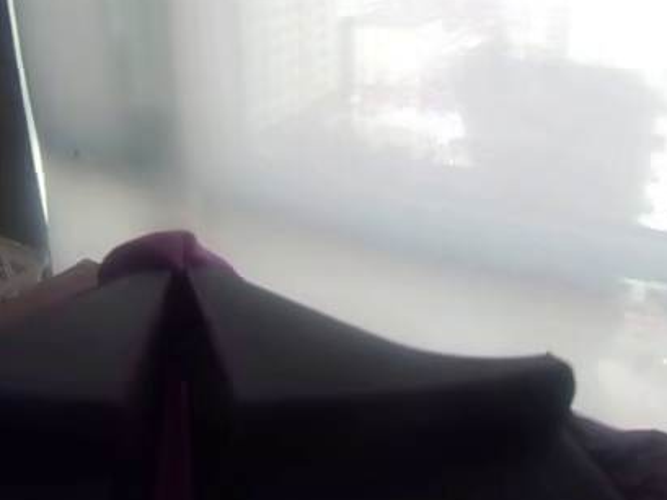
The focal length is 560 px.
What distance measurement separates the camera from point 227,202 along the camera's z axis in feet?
3.49

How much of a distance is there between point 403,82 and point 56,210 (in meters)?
1.04

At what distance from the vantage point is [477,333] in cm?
92.1

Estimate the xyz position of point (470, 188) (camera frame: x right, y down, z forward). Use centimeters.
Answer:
(20.7, -8.4, 82.2)

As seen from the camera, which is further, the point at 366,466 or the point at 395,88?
the point at 395,88

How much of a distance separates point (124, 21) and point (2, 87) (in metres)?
0.57

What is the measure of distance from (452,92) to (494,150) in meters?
0.10

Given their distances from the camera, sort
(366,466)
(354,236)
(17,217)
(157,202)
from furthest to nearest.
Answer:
(17,217), (157,202), (354,236), (366,466)

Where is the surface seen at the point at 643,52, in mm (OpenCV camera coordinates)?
(420, -219, 620)

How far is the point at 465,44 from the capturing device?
0.73m

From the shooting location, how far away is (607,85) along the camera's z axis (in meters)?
0.66

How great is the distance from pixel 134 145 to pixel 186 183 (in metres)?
0.16

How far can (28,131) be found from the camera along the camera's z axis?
1305 millimetres

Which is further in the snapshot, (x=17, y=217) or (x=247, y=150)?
(x=17, y=217)

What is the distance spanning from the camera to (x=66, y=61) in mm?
1121

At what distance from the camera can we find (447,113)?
30.98 inches

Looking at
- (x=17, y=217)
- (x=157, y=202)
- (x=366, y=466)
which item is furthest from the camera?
(x=17, y=217)

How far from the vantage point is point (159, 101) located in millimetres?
1037

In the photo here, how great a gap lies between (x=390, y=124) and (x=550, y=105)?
0.25m

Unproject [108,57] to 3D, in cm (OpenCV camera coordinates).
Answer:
(-46.6, -40.0, 105.5)

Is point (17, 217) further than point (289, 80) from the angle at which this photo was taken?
Yes

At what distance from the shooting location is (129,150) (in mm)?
1139

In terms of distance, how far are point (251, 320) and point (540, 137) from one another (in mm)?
755
